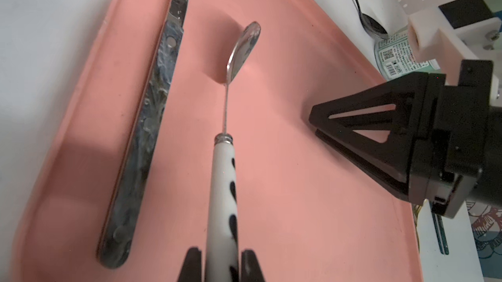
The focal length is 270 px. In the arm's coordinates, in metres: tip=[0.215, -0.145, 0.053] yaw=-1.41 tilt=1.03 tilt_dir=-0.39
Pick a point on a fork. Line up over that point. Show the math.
Fork: at (152, 107)
Spot straight below the gripper: (162, 249)
Error right in the picture: about -0.016 m
Error up in the picture: about 0.060 m
Picture right, in the arm's axes = (cos(yaw), sin(yaw)) = (cos(-1.41), sin(-1.41)) = (0.160, -0.987)
Picture up, in the arm's axes = (-sin(yaw), cos(yaw)) = (0.987, 0.160)
Move = error right * picture right + error up * picture up = -0.016 * (0.160, -0.987) + 0.060 * (0.987, 0.160) = (0.057, 0.025) m
Goal = tip + move = (0.215, -0.145) + (0.057, 0.025) = (0.272, -0.120) m
Distance to move = sqrt(0.057^2 + 0.025^2) = 0.062 m
Lined up before moving (within 0.02 m)? 0.062 >= 0.02, so no
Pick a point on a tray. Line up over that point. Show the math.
Tray: at (301, 207)
Spot straight below the gripper: (162, 249)
Error right in the picture: about 0.115 m
Error up in the picture: about 0.019 m
Picture right, in the arm's axes = (cos(yaw), sin(yaw)) = (cos(-1.41), sin(-1.41)) = (0.160, -0.987)
Picture up, in the arm's axes = (-sin(yaw), cos(yaw)) = (0.987, 0.160)
Move = error right * picture right + error up * picture up = 0.115 * (0.160, -0.987) + 0.019 * (0.987, 0.160) = (0.037, -0.110) m
Goal = tip + move = (0.215, -0.145) + (0.037, -0.110) = (0.252, -0.255) m
Distance to move = sqrt(0.037^2 + (-0.110)^2) = 0.116 m
Lined up before moving (within 0.02 m)? 0.116 >= 0.02, so no
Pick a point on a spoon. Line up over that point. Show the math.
Spoon: at (244, 49)
Spot straight below the gripper: (162, 249)
Error right in the picture: about 0.041 m
Error up in the picture: about 0.110 m
Picture right, in the arm's axes = (cos(yaw), sin(yaw)) = (cos(-1.41), sin(-1.41)) = (0.160, -0.987)
Picture up, in the arm's axes = (-sin(yaw), cos(yaw)) = (0.987, 0.160)
Move = error right * picture right + error up * picture up = 0.041 * (0.160, -0.987) + 0.110 * (0.987, 0.160) = (0.115, -0.023) m
Goal = tip + move = (0.215, -0.145) + (0.115, -0.023) = (0.330, -0.168) m
Distance to move = sqrt(0.115^2 + (-0.023)^2) = 0.117 m
Lined up before moving (within 0.02 m)? 0.117 >= 0.02, so no
